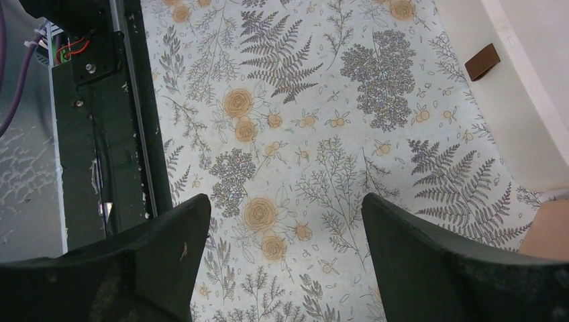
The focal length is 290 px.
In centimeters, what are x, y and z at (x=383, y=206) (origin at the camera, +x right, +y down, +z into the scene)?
(4.0, 1.7, 12.0)

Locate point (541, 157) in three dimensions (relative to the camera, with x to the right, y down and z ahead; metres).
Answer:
(0.225, -0.006, 0.254)

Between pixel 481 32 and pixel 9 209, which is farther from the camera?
pixel 9 209

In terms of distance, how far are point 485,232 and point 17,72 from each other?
2.273 ft

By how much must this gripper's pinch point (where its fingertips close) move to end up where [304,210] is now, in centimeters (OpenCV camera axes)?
(2.0, 3.6, 18.7)

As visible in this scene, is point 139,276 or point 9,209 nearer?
point 139,276

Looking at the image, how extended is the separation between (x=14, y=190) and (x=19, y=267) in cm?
51.3

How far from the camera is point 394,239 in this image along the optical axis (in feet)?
0.34

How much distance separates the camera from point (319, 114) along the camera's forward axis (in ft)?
1.17

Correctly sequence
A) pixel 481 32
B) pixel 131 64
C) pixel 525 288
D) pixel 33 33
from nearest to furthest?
pixel 525 288, pixel 481 32, pixel 131 64, pixel 33 33

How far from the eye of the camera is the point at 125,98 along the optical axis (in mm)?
411

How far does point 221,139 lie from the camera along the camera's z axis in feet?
1.23

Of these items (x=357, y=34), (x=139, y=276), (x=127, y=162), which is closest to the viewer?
(x=139, y=276)

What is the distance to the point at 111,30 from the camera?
435 mm

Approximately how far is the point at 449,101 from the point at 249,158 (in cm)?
24.4

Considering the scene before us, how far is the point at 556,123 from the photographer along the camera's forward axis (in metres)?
0.24

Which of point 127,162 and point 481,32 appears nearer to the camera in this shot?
point 481,32

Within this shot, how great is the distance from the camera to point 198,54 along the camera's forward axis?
40.6 centimetres

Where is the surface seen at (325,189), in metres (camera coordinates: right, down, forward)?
(0.044, 0.029, 0.336)

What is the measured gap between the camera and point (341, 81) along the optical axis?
35.8cm

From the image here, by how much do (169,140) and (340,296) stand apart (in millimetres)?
287

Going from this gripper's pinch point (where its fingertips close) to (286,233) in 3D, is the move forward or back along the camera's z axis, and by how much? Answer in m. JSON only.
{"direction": "forward", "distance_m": 0.185}

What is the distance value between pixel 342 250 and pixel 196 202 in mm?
230

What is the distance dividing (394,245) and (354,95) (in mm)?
274

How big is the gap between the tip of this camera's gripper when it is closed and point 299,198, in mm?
192

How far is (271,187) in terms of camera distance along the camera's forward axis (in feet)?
1.14

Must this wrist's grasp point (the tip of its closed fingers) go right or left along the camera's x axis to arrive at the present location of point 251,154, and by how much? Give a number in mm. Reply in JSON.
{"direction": "left", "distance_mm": 44}
